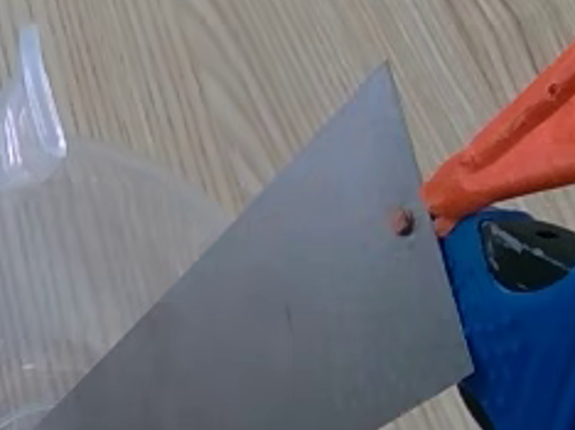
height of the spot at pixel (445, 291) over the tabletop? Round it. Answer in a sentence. Measured up from the tabletop, the spot at pixel (445, 291) is at 15 centimetres.
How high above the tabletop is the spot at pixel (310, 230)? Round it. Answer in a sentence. Relative to the tabletop, the height of the spot at pixel (310, 230) is 14 centimetres.
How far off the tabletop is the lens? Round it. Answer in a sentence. The camera is 24 centimetres above the tabletop.
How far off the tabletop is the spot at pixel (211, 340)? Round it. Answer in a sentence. Relative to the tabletop, the height of the spot at pixel (211, 340) is 11 centimetres.
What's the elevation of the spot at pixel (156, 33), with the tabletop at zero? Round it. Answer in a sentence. The spot at pixel (156, 33) is 0 centimetres above the tabletop.
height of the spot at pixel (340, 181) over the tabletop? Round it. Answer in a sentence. Measured up from the tabletop, the spot at pixel (340, 181) is at 14 centimetres.
